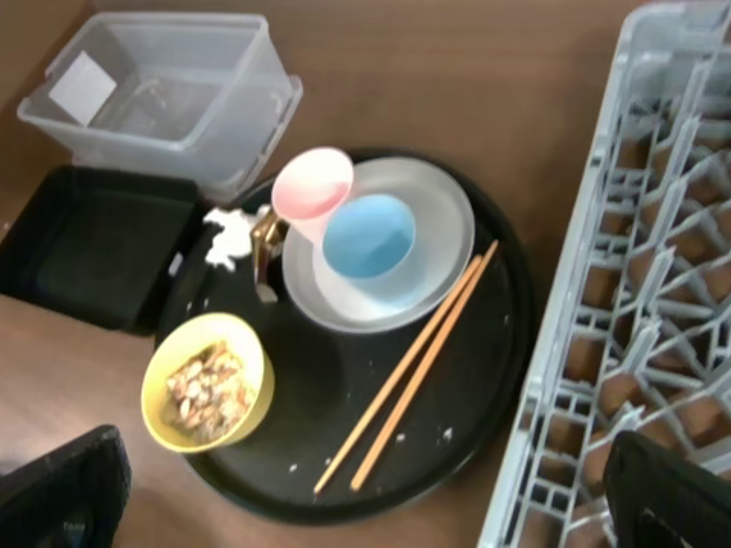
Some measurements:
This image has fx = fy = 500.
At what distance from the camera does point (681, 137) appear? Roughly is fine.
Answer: Roughly 36 centimetres
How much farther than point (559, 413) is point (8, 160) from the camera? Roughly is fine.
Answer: Roughly 41 centimetres
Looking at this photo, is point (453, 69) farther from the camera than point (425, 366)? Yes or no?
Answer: Yes
